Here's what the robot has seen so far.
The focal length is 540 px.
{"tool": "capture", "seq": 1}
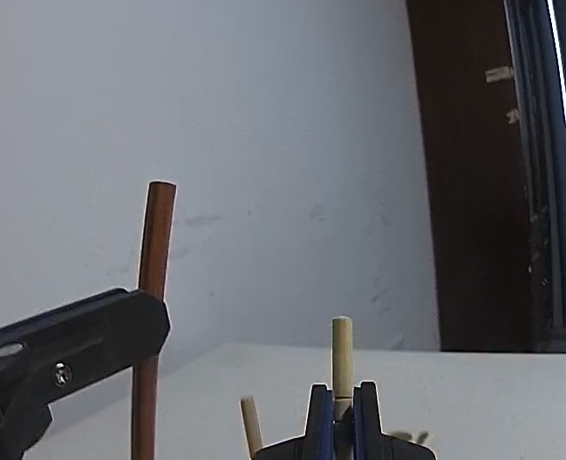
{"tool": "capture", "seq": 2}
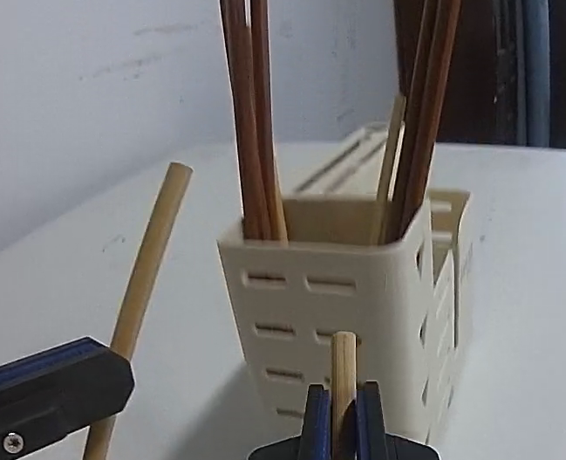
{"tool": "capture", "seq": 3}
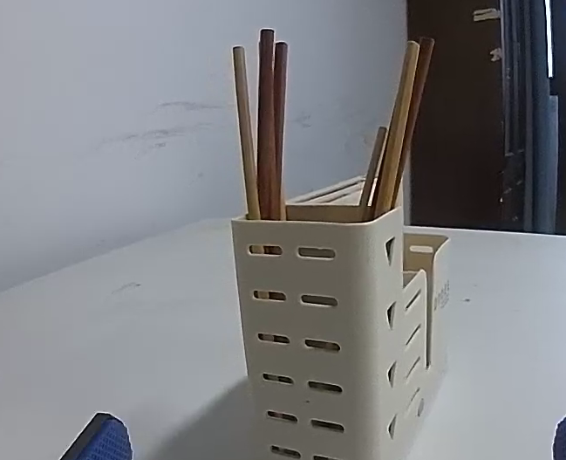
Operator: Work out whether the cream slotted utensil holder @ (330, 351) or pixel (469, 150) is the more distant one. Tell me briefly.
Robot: pixel (469, 150)
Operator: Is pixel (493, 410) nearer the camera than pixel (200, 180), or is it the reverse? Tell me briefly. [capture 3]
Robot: Should be pixel (493, 410).
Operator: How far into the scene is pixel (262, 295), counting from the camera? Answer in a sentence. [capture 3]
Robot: It's about 0.25 metres away.
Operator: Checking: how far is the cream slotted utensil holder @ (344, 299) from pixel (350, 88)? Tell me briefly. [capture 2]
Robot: 1.71 metres
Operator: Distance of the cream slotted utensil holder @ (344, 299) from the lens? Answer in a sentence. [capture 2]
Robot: The depth is 0.18 metres.
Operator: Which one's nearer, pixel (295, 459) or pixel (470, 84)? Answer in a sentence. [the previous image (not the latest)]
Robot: The closer one is pixel (295, 459).
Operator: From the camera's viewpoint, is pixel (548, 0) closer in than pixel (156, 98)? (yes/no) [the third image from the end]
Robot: no
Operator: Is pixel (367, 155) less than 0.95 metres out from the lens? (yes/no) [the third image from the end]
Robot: no
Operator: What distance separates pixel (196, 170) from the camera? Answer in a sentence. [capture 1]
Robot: The depth is 1.16 metres.
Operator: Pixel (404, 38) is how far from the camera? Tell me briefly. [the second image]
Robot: 2.11 metres, roughly.
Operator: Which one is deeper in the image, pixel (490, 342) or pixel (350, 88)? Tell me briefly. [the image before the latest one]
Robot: pixel (350, 88)
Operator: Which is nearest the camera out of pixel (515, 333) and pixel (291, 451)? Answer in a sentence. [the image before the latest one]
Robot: The nearer one is pixel (291, 451).
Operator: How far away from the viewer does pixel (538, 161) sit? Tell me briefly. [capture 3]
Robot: About 2.79 metres.
